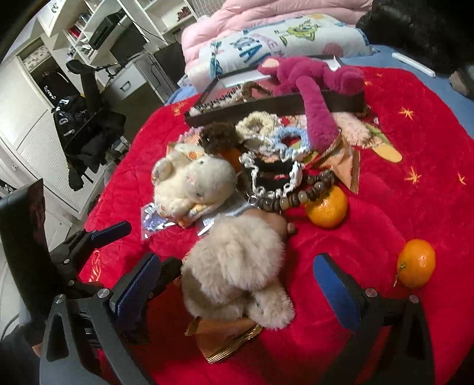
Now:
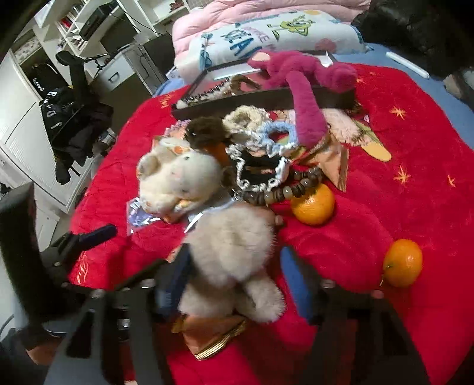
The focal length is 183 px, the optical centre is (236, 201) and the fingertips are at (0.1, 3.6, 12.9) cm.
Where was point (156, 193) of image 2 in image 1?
[171, 198]
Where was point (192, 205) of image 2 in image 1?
[207, 209]
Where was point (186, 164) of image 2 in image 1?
[200, 168]
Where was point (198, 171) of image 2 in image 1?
[212, 175]
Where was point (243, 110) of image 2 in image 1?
[255, 116]
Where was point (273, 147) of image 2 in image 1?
[286, 151]
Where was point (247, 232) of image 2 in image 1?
[259, 239]
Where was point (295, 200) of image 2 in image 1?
[310, 204]
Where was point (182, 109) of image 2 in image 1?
[195, 116]
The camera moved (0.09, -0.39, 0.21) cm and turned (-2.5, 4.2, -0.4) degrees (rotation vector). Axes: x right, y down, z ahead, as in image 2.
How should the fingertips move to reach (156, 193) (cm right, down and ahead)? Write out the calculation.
Same point in image 1: (171, 198)
Lens distortion: small
Corrected for the turn = (171, 198) rotated by (2.5, -4.2, 0.4) degrees = (155, 189)
Shift in y = 189 - 193 = -4 px, too small to triangulate
Depth by eye ~ 18.9 cm
Right of the camera ~ -8.9 cm
Down from the camera ~ -0.8 cm
Offset = (right, down, depth) - fingertips = (-8.9, -0.8, 18.9) - (0.1, 3.6, 12.9) = (-9.0, -4.4, 6.0) cm
Between the fingers? no
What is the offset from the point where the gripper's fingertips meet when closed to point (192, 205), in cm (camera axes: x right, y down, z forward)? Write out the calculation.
Same point in image 1: (207, 209)
Lens distortion: small
Corrected for the turn = (207, 209) rotated by (2.5, -4.2, 0.4) degrees = (193, 201)
Shift in y = 201 - 205 = -4 px, too small to triangulate
Depth by eye ~ 18.6 cm
Right of the camera = (x - centre x) * depth / focal length = (192 - 236) * 18.6 / 183 = -4.5 cm
Down from the camera = (y - centre y) * depth / focal length = (205 - 201) * 18.6 / 183 = 0.4 cm
Offset = (right, down, depth) - fingertips = (-4.5, 0.4, 18.6) - (0.1, 3.6, 12.9) = (-4.6, -3.2, 5.7) cm
Between the fingers? no
